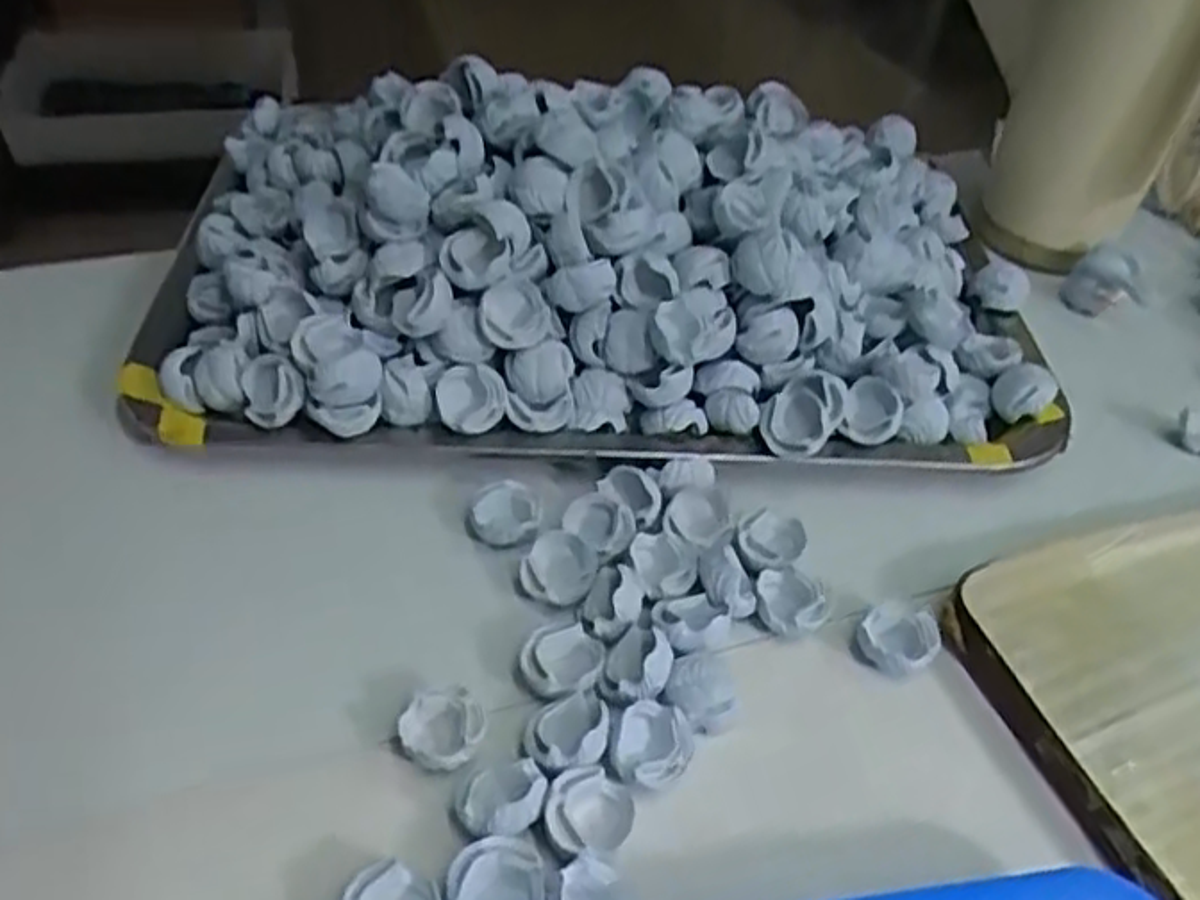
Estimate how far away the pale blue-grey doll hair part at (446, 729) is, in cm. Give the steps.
Endpoints: (396, 729), (485, 729)
Real size ≈ 2.5 cm
Apparent size = 485 − 396 = 89 px
Focal length ≈ 1050 px
Distance from the camera = focal length × real size ÷ apparent size = 1050 × 2.5 ÷ 89 = 29.5 cm
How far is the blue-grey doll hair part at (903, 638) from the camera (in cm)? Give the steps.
Endpoints: (854, 638), (941, 638)
Real size ≈ 2.7 cm
Apparent size = 941 − 854 = 87 px
Distance from the camera = focal length × real size ÷ apparent size = 1050 × 2.7 ÷ 87 = 32.6 cm
